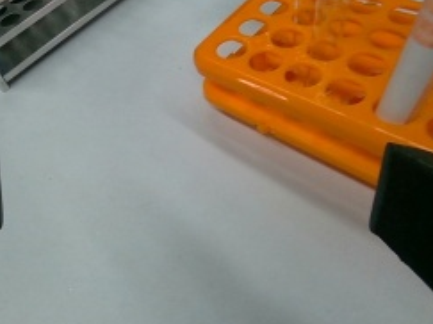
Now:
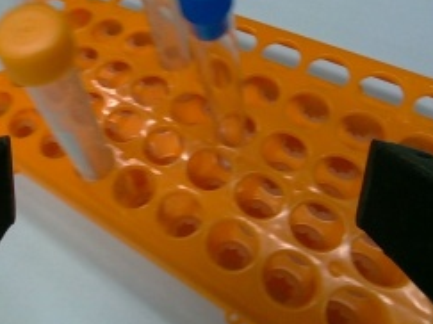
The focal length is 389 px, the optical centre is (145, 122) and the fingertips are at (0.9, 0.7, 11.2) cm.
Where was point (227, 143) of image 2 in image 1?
out of view
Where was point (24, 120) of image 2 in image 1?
[300, 72]
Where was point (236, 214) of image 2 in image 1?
out of view
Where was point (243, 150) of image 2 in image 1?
out of view
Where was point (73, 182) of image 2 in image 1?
[382, 126]
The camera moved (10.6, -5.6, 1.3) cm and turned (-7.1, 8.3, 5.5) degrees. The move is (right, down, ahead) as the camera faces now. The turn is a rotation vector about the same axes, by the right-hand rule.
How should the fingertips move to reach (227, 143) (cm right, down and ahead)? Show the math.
Match in image 1: out of view, so can't triangulate
Depth ≈ 16.2 cm
Right of the camera = (x − centre x) × depth / focal length = (227 − 145) × 16.2 / 389 = 3.4 cm
Down from the camera = (y − centre y) × depth / focal length = (143 − 122) × 16.2 / 389 = 0.9 cm
From the fingertips = (right, down, depth) − fingertips = (3.4, 0.9, 16.2) − (0.9, 0.7, 11.2) = (2.5, 0.2, 5.0) cm
Would the fingertips close on that exact spot? no
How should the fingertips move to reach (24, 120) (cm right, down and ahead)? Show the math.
Match in image 1: (300, 72)
Lens distortion: small
Without the rotation = (300, 72) rotated by (7.1, -8.3, -5.5) degrees = (233, 13)
Parallax in x = 233 − 24 = 209 px
Pixels from centre = 233 − 145 = 88 px
Depth = (focal length × move right − pixels from centre × move ahead) / parallax = (389 × 10.6 − 88 × 1.3) / 209 = (4123.4 − 114.4) / 209 = 4009 / 209 = 19.2 cm
Right of the camera = (x − centre x) × depth / focal length = (24 − 145) × 19.2 / 389 = -6.0 cm
Down from the camera = (y − centre y) × depth / focal length = (120 − 122) × 19.2 / 389 = -0.1 cm
From the fingertips = (right, down, depth) − fingertips = (-6.0, -0.1, 19.2) − (0.9, 0.7, 11.2) = (-6.9, -0.8, 8.0) cm
Would the fingertips close on that exact spot? no
